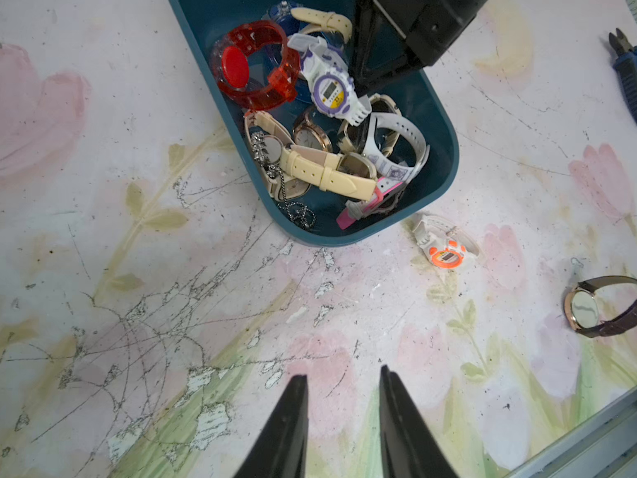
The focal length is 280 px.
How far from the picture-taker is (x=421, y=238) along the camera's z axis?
0.816 ft

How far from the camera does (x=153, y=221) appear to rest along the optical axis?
22.6cm

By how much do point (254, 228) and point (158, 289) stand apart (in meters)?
0.080

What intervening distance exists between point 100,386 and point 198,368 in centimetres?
5.9

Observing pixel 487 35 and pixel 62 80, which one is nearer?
pixel 62 80

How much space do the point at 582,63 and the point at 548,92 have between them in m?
0.103

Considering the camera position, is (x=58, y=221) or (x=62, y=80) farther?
(x=62, y=80)

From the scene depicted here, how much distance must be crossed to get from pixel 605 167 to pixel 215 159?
48.0 centimetres

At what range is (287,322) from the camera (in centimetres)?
22.8

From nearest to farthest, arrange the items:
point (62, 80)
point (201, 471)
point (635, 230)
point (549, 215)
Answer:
1. point (201, 471)
2. point (62, 80)
3. point (549, 215)
4. point (635, 230)

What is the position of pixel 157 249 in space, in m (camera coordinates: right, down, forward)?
(-0.120, 0.007, 0.223)

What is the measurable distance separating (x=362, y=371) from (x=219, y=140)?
0.220 m

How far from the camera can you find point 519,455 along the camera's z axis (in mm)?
238

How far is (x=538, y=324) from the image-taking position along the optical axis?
0.268 meters

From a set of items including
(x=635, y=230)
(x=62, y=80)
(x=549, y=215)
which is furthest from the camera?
(x=635, y=230)

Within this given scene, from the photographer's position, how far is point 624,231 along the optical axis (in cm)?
31.8

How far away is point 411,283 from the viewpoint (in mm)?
253

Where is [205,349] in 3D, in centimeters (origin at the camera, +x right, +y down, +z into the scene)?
(-8.1, 7.5, 21.5)

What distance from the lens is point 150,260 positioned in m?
0.221

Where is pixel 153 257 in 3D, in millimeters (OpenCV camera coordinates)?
(-122, 12, 221)

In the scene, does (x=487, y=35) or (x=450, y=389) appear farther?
(x=487, y=35)

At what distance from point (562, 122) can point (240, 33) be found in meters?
0.401

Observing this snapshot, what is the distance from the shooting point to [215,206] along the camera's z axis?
23.7 centimetres
